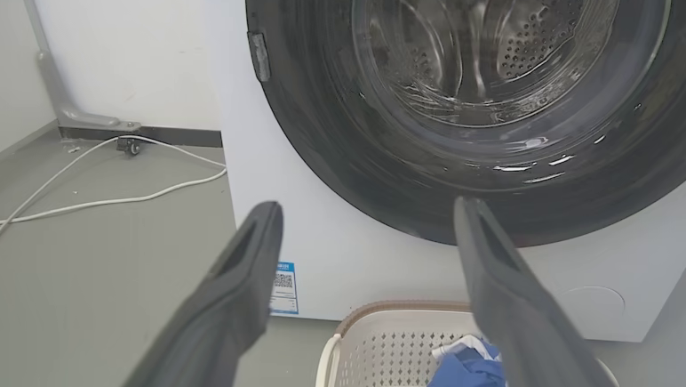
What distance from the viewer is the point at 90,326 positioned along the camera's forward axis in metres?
0.743

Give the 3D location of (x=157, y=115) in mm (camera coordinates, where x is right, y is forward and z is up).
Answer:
(-499, 1225, 213)

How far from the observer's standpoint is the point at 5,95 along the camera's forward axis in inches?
42.08

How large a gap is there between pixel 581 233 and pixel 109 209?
0.961 meters

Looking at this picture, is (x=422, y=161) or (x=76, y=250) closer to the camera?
(x=422, y=161)

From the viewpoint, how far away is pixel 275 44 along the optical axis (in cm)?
42.6

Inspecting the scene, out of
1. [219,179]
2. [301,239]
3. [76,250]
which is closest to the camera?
[301,239]

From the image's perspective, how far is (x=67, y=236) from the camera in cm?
94.5

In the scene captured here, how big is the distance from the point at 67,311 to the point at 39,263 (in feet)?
0.541

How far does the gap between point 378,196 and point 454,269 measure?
176 millimetres

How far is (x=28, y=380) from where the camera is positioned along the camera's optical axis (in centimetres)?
66.5

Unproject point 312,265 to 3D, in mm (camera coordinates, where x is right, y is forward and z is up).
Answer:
(-43, 624, -101)

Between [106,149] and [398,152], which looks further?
[106,149]

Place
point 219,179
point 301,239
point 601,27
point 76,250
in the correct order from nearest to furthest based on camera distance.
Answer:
point 601,27 → point 301,239 → point 76,250 → point 219,179

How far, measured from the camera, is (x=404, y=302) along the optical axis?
54.7 centimetres

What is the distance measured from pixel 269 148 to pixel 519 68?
0.304m

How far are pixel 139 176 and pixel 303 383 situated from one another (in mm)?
744

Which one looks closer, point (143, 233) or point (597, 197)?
point (597, 197)

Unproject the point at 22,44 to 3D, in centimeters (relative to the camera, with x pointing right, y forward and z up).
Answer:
(-76.8, 109.1, 35.9)

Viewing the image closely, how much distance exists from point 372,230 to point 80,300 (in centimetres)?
55.4

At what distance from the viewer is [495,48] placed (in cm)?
46.7

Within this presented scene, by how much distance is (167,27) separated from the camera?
1.076 meters

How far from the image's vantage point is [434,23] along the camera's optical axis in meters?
0.462
